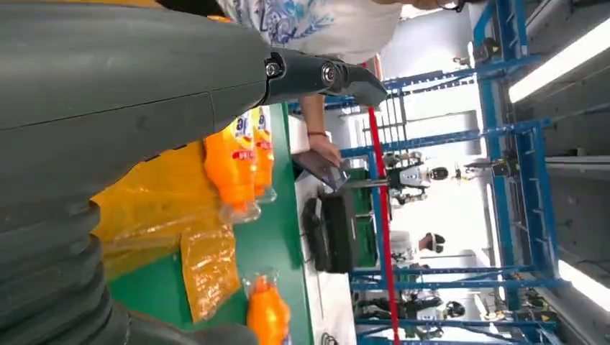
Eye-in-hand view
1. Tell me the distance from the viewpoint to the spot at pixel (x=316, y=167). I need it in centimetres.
84.9
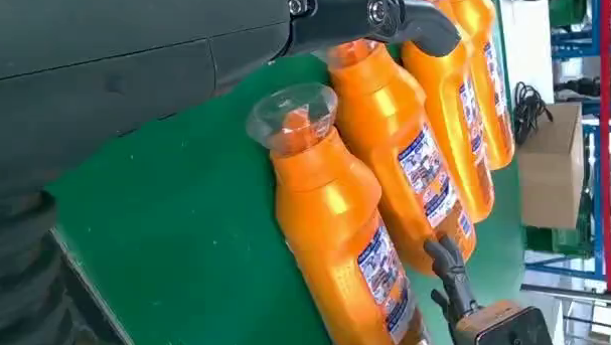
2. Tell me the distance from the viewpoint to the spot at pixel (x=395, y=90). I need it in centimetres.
32.6
